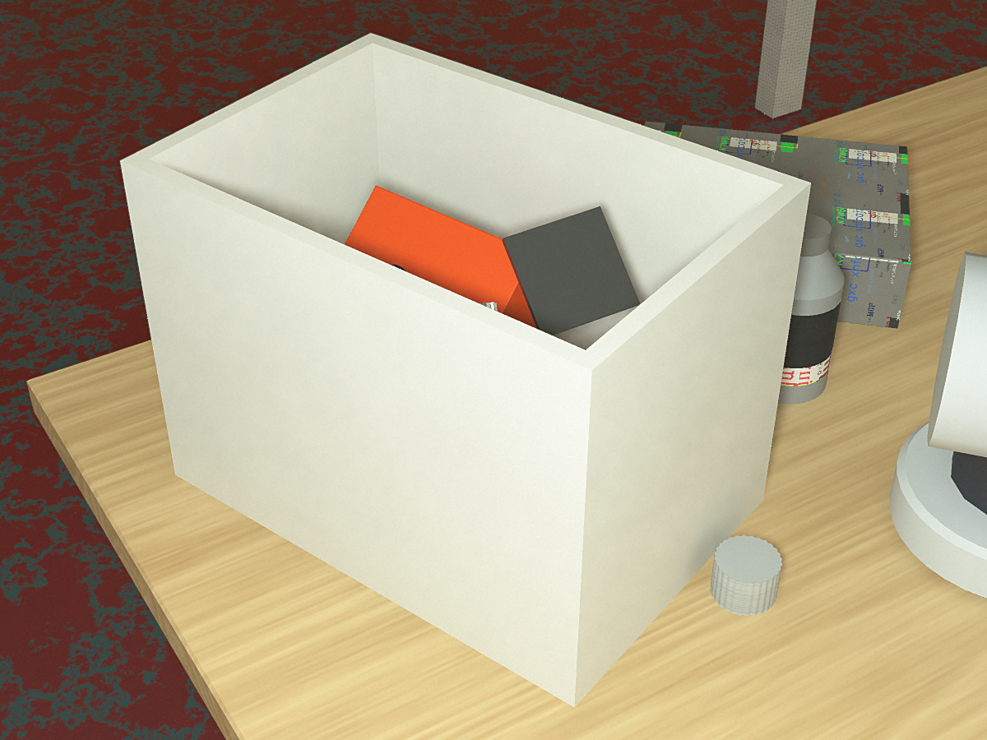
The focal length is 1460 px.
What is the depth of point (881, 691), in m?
0.766
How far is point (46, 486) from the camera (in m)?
2.170
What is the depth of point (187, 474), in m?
0.893
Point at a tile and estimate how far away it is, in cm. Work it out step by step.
Location: (571, 271)
Endpoints: (551, 222), (590, 321)
Size in pixels = √((590 − 551)² + (321 − 222)²) = 106 px
True size ≈ 5.7 cm
Depth = focal length × true size ÷ size in pixels = 1460 × 5.7 ÷ 106 = 78.5 cm
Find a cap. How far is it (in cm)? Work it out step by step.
Location: (745, 575)
Endpoints: (740, 615), (751, 536)
Size in pixels = √((751 − 740)² + (615 − 536)²) = 80 px
True size ≈ 4.5 cm
Depth = focal length × true size ÷ size in pixels = 1460 × 4.5 ÷ 80 = 82.1 cm
